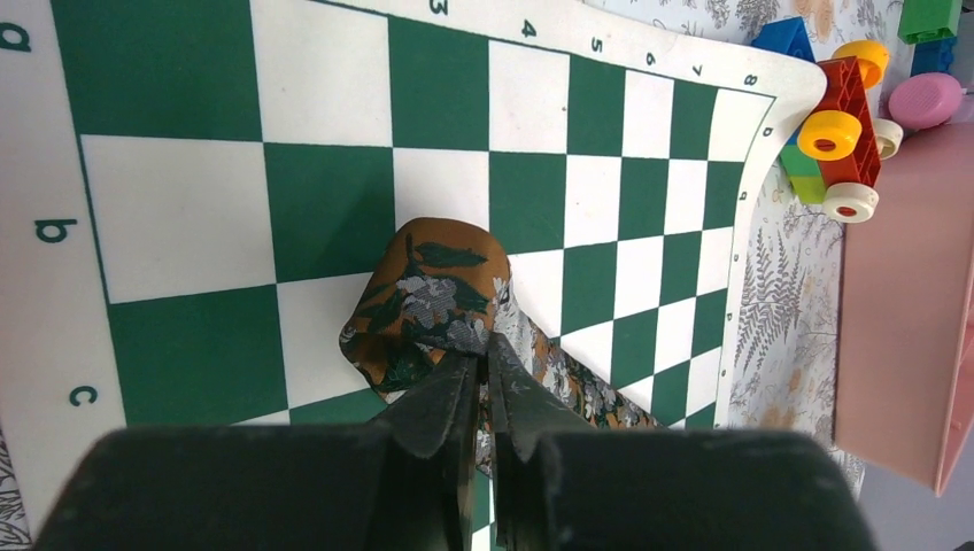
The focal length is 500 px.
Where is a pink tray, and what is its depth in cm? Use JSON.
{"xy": [904, 395], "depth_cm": 42.5}
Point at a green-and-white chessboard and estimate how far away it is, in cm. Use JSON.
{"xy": [259, 126], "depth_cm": 12.5}
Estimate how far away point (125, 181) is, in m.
0.109
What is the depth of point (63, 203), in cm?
10.4
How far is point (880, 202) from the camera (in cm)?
39.1
